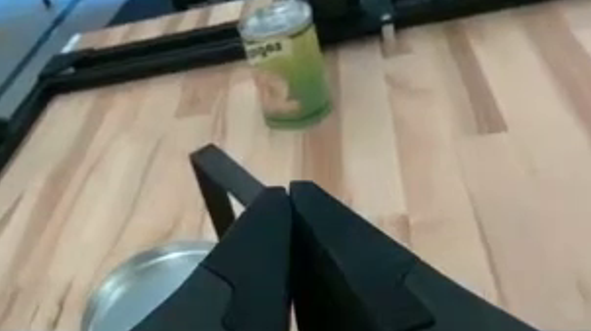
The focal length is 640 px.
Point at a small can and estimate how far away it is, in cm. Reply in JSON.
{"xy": [278, 28], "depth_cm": 55.1}
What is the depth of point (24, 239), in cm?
55.4
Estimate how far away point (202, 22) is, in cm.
86.6
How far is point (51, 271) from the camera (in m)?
0.51
